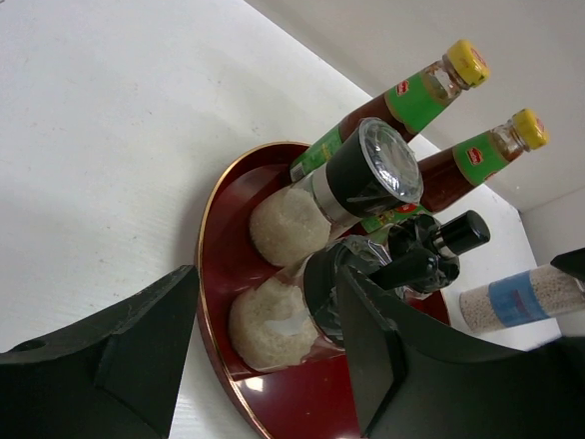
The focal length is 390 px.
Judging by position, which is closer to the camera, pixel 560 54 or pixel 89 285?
pixel 89 285

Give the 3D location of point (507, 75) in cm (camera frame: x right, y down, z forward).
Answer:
(33.2, -22.2, 61.4)

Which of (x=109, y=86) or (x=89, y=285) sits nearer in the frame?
(x=89, y=285)

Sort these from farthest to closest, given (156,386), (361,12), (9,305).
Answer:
(361,12)
(9,305)
(156,386)

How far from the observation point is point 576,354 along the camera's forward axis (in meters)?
0.034

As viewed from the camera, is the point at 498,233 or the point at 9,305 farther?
the point at 498,233

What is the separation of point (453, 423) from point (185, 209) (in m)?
0.268

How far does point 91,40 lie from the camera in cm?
31.2

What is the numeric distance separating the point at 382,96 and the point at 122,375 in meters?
0.281

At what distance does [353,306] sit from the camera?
11.7cm

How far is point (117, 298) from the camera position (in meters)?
0.237

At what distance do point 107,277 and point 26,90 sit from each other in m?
0.141

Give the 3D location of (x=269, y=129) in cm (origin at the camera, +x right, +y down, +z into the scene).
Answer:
(-2.5, -9.4, 41.2)

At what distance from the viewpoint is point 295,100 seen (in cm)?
47.1

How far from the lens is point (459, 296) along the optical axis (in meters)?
0.518

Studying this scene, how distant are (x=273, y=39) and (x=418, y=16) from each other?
20.7 cm

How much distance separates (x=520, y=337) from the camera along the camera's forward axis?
586mm

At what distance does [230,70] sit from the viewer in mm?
412

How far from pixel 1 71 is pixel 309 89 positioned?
0.336m

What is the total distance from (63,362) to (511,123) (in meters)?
0.349

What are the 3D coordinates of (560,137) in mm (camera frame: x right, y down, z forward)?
(482, -147, 716)

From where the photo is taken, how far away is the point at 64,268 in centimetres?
22.5

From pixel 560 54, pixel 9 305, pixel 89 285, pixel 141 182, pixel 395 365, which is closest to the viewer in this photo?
pixel 395 365
